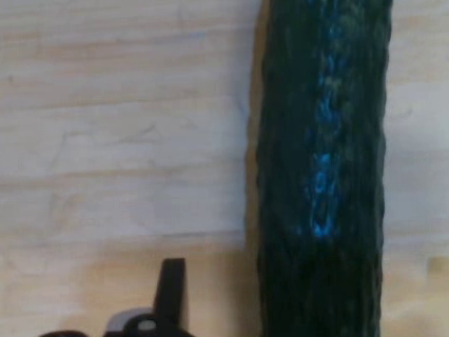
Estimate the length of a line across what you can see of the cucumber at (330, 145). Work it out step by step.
Real size ≈ 3.9 cm
Edges: (258, 142), (384, 148)
Size in the image = √((384 − 258)² + (148 − 142)²) = 126 px
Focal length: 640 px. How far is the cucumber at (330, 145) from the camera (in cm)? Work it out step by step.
Distance from the camera = focal length × real size ÷ size in the image = 640 × 3.9 ÷ 126 = 19.8 cm
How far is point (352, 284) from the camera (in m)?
0.186
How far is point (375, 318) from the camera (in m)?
0.191
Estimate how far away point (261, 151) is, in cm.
20.4
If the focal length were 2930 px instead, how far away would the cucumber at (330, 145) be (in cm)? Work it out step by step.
Distance from the camera = focal length × real size ÷ size in the image = 2930 × 3.9 ÷ 126 = 90.7 cm
